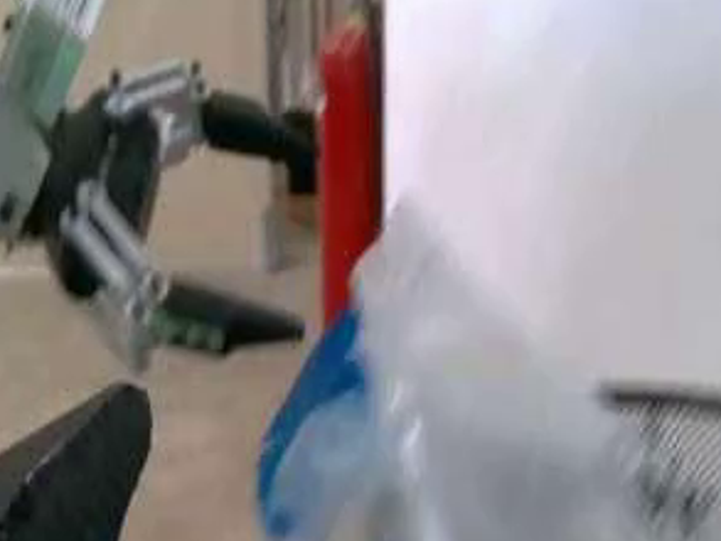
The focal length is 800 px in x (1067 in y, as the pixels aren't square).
What is the distance between the camera and the spot at (636, 335)? Use cm.
around 72.2 centimetres

Which one is closer up, the spot at (239, 465) or the spot at (709, 8)?
the spot at (709, 8)

The spot at (542, 3) — depth? Use cm.
around 81.6 centimetres

How far is the spot at (1, 197) from where the picture was taken? Use cm.
around 36.2 centimetres

What depth does the camera see the spot at (47, 170) at? Use cm.
around 36.2 centimetres

Measure the spot at (709, 8) to the spot at (542, 3), straight line. Use cm.
around 20.3 centimetres

For this image, determine the depth of the spot at (79, 13). Use cm.
around 34.7 centimetres

